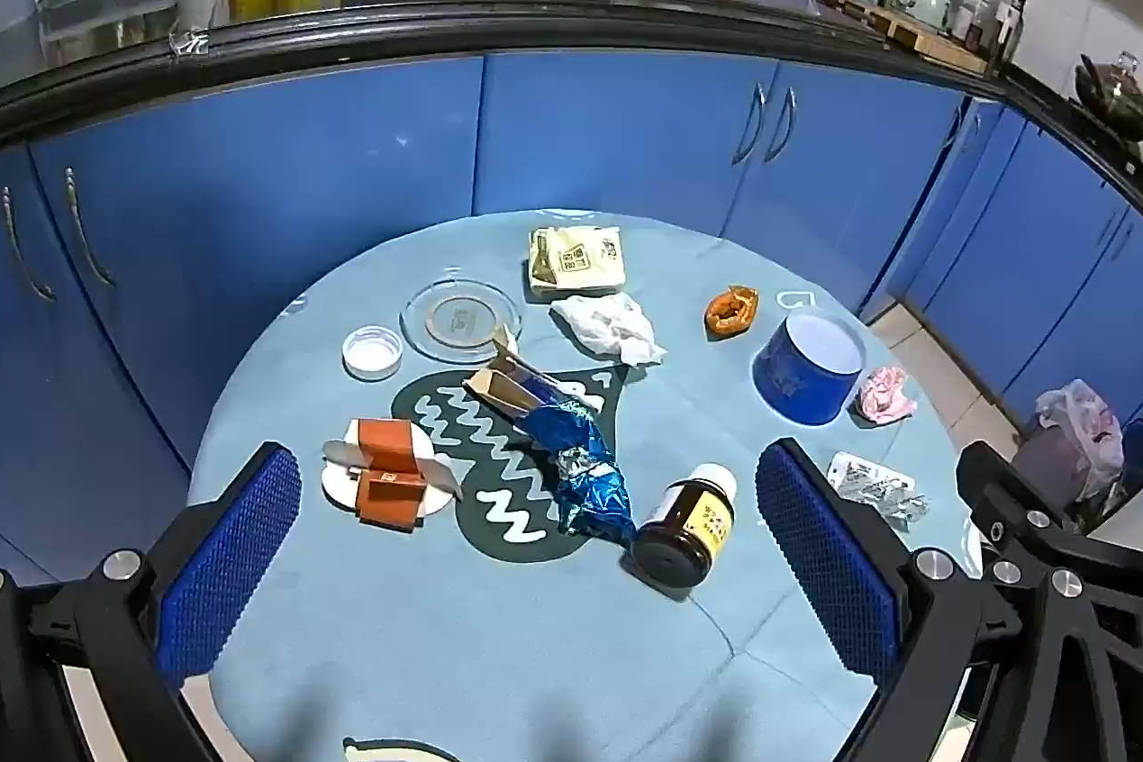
> In terms of distance to the camera, which is greater: the crumpled blue foil wrapper located at [587, 476] or the round blue tabletop located at [529, 665]? Reply in plain English.
Out of the crumpled blue foil wrapper located at [587, 476] and the round blue tabletop located at [529, 665], the one further from the camera is the crumpled blue foil wrapper.
> Hey, how wide's the white tissue wad located at [610, 327], in meters? A rough figure will do. Reply in plain English.
The white tissue wad located at [610, 327] is approximately 0.07 meters in width.
> From the camera's point of view, is the brown pill bottle located at [686, 521] or the white tissue wad located at [610, 327] farther away? Reply in plain English.
Measured from the camera, the farther of the white tissue wad located at [610, 327] and the brown pill bottle located at [686, 521] is the white tissue wad.
